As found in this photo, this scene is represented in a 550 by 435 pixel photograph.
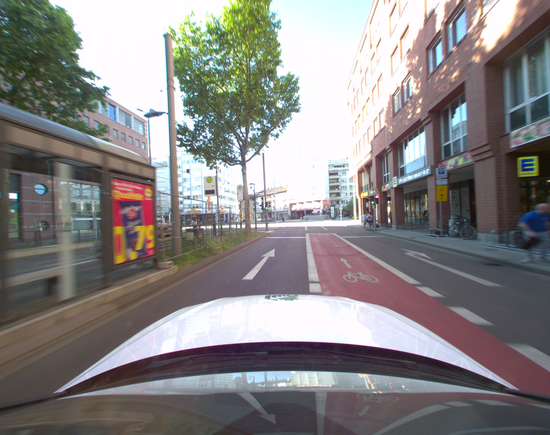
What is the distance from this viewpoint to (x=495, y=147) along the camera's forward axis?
853 cm

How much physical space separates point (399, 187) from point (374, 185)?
14.9 ft

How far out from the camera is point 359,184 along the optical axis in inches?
1147

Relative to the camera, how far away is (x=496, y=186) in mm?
8532

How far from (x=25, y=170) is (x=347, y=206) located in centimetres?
7050

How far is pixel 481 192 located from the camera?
9.21m

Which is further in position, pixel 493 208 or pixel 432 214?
pixel 432 214

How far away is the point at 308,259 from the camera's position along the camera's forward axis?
7326 millimetres

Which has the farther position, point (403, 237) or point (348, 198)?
point (348, 198)

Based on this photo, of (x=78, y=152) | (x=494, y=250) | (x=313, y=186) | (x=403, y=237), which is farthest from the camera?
(x=313, y=186)

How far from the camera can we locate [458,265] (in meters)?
6.00

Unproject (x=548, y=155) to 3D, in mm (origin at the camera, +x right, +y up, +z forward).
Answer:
(10832, 2417, 8273)

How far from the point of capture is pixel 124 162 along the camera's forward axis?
430 centimetres

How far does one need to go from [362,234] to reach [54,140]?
16184 millimetres

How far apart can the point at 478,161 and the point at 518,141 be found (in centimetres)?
172

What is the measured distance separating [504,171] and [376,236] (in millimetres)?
6878

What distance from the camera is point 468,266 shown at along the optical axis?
587cm

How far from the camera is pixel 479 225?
9419mm

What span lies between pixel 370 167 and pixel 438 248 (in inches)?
744

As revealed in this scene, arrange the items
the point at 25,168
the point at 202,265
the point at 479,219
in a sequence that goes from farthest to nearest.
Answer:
the point at 479,219, the point at 202,265, the point at 25,168

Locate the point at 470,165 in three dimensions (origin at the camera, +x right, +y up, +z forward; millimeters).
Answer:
(9593, 2525, 10289)

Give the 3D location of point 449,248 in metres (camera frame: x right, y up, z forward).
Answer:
(6.98, -1.30, 8.41)

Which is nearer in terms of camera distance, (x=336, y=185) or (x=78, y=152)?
(x=78, y=152)
